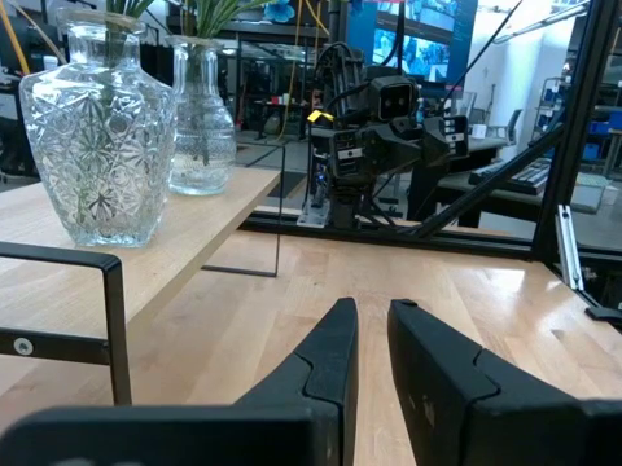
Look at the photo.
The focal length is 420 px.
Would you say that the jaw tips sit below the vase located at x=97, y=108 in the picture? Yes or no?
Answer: Yes.
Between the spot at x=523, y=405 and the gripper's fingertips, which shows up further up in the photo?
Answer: The gripper's fingertips are further up in the photo.
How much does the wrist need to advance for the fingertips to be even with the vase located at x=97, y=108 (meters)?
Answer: 0.125 meters more.
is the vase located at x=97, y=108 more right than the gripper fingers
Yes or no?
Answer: no
